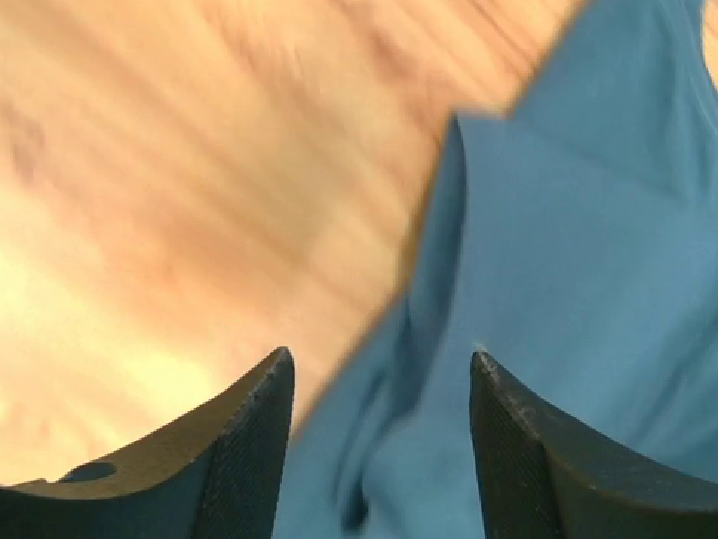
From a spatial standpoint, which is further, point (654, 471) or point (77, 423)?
point (77, 423)

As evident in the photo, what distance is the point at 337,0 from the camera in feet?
0.715

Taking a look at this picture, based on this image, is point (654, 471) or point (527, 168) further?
point (527, 168)

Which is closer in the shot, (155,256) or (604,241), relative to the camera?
(155,256)

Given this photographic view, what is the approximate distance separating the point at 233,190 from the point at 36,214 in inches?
2.55

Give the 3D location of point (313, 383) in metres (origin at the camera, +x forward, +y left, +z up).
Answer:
(0.236, 0.018, -0.047)

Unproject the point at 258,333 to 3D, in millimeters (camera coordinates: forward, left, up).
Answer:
(225, 39, -25)

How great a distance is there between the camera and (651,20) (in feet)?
0.795

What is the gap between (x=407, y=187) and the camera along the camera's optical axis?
0.237 meters

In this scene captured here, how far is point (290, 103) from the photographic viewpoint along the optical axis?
0.217 meters

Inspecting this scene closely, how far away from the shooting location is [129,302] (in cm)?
20.8

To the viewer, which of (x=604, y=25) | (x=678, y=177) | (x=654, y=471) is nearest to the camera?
(x=654, y=471)

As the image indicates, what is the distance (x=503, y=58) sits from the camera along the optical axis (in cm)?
24.3

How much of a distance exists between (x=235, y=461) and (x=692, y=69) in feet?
0.863

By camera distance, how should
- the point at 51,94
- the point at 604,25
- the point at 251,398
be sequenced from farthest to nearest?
1. the point at 604,25
2. the point at 51,94
3. the point at 251,398

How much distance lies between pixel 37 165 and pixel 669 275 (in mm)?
273

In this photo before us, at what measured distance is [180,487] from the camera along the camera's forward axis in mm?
69

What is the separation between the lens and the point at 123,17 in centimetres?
19.6

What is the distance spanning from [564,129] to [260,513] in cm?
20.0

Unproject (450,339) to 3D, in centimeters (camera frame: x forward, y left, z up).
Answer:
(24.0, -3.8, -2.9)

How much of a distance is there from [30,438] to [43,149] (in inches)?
3.92

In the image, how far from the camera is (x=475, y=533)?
0.259 metres

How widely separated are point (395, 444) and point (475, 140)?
0.131 metres
